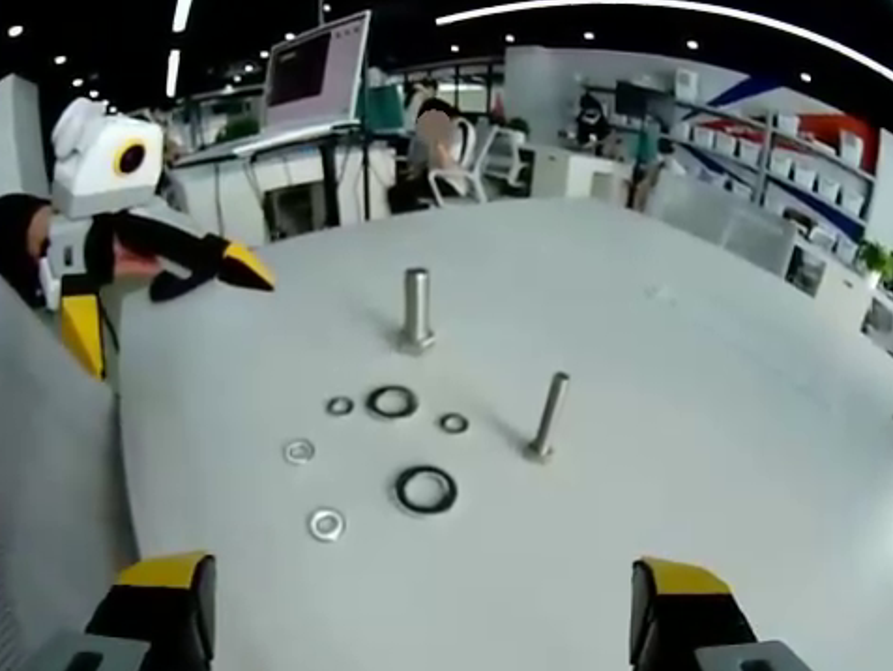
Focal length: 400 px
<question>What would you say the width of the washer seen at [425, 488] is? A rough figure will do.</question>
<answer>Just about 3 centimetres.</answer>
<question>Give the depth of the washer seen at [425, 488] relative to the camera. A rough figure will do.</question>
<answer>It's 22 centimetres away.</answer>
